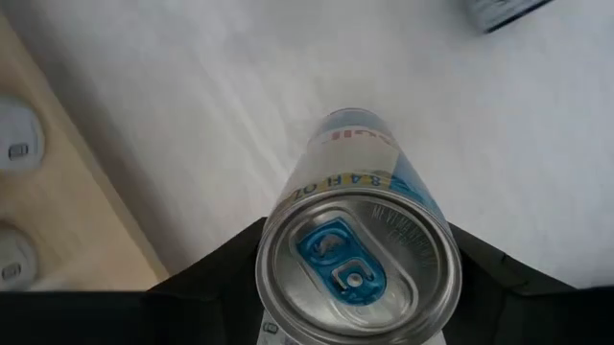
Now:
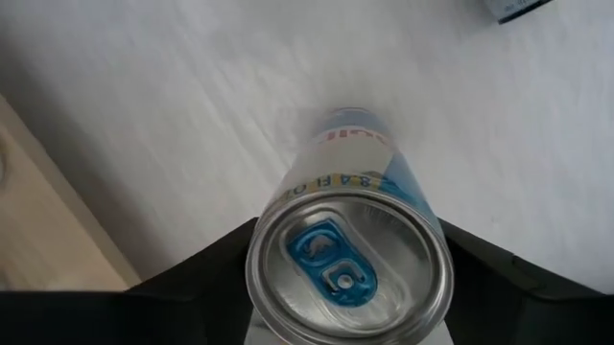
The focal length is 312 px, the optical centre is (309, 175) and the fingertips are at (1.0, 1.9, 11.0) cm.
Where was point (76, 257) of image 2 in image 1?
[103, 236]
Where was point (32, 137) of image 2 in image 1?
[71, 123]
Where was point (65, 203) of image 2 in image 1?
[97, 184]
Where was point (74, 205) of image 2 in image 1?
[104, 186]
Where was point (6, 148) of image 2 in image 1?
[49, 131]
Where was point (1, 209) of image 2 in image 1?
[38, 184]
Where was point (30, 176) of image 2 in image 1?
[67, 158]
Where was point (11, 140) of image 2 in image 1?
[54, 124]
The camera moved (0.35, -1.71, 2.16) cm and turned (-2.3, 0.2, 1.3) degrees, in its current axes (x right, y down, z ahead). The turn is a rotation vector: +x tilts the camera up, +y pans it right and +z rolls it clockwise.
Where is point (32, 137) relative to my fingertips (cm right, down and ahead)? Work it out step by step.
Match in image 1: (71, 123)
Lens distortion: small
Corrected for the turn = (71, 123) rotated by (2.3, -0.2, -1.3) degrees = (66, 115)
Disparity in x = 66 − 32 = 34 px
Pixels from centre = 66 − 309 = -243 px
Depth = (focal length × move right − pixels from centre × move ahead) / disparity = (312 × 0.35 − (-243) × 2.16) / 34 = (109.2 − (-524.88)) / 34 = 634.08 / 34 = 18.6 cm
Right of the camera ≈ -16.8 cm
Down from the camera ≈ -2.3 cm
From the fingertips = (right, down, depth) − fingertips = (-16.8, -2.3, 18.6) − (1.0, 1.9, 11.0) = (-17.8, -4.2, 7.6) cm
Is that point where the fingertips would close? no
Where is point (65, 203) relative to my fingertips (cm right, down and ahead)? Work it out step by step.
Match in image 1: (97, 184)
Lens distortion: small
Corrected for the turn = (97, 184) rotated by (2.3, -0.2, -1.3) degrees = (96, 176)
Disparity in x = 96 − 65 = 31 px
Pixels from centre = 96 − 309 = -213 px
Depth = (focal length × move right − pixels from centre × move ahead) / disparity = (312 × 0.35 − (-213) × 2.16) / 31 = (109.2 − (-460.08)) / 31 = 569.28 / 31 = 18.4 cm
Right of the camera ≈ -14.6 cm
Down from the camera ≈ 1.7 cm
From the fingertips = (right, down, depth) − fingertips = (-14.6, 1.7, 18.4) − (1.0, 1.9, 11.0) = (-15.6, -0.2, 7.4) cm
Is that point where the fingertips would close? no
